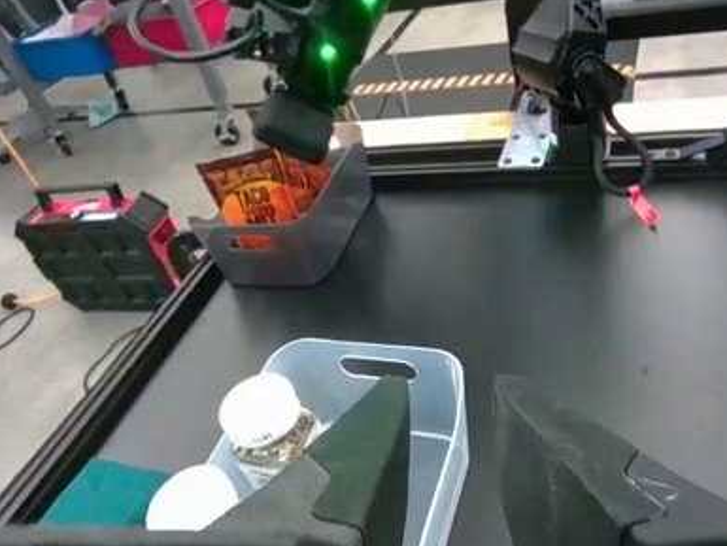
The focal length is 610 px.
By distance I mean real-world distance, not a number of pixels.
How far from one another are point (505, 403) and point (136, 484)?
1.350 ft

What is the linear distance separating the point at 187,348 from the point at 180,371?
0.03 metres

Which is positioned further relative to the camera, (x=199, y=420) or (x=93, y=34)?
(x=93, y=34)

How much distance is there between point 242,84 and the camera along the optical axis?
145.29 inches

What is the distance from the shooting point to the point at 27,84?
140.74 inches

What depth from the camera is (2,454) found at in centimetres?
185.3

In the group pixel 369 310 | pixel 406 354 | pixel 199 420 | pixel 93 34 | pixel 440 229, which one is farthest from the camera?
pixel 93 34

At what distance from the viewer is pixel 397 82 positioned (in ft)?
10.64

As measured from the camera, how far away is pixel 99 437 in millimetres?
525

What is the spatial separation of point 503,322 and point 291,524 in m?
0.47

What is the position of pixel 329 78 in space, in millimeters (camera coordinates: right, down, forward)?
(-27, -159, 507)

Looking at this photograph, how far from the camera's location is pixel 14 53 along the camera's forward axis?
11.407 feet

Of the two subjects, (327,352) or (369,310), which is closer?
(327,352)

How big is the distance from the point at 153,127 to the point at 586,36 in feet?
11.98

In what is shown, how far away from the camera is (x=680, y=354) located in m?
0.44

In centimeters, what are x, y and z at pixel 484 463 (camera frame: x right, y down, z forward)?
(8.3, 13.1, 41.3)

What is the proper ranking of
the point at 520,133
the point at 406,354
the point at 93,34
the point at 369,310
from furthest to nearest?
the point at 93,34 → the point at 520,133 → the point at 369,310 → the point at 406,354

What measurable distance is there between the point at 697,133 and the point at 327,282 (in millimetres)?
425

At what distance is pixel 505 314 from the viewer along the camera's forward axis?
522 millimetres

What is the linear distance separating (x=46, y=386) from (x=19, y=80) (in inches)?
88.58

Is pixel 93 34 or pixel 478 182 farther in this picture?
pixel 93 34

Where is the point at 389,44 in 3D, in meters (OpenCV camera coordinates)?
(0.150, -1.253, 3.396)

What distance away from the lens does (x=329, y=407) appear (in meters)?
0.46
